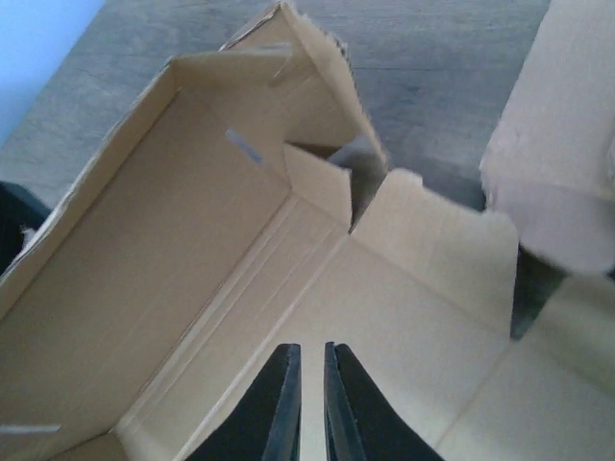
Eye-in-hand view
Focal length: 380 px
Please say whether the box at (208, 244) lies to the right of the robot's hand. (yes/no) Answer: No
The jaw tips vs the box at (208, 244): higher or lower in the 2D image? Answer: Lower
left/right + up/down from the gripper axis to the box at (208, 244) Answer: Left 5.6 centimetres and down 2.2 centimetres
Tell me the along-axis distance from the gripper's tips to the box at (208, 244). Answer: 11.0 centimetres
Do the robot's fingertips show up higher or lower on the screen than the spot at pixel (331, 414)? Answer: Higher
